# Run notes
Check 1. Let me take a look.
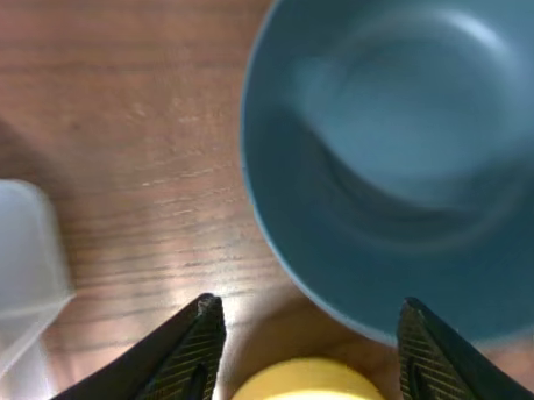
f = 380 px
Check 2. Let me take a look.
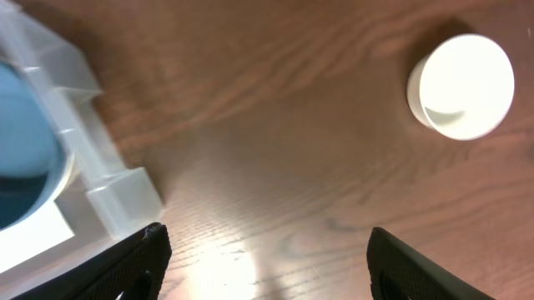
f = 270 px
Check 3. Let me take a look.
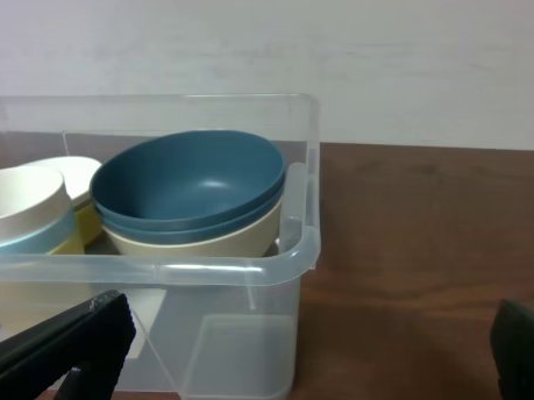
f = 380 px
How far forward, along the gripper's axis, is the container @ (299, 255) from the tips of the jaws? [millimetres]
~67 mm
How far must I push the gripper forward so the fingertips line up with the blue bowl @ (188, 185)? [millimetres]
~294 mm
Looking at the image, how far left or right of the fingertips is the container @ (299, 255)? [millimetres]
left: 3 mm
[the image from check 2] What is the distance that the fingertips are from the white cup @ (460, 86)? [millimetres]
~399 mm
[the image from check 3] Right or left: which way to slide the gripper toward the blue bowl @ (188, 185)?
left
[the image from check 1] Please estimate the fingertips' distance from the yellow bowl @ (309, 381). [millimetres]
~107 mm
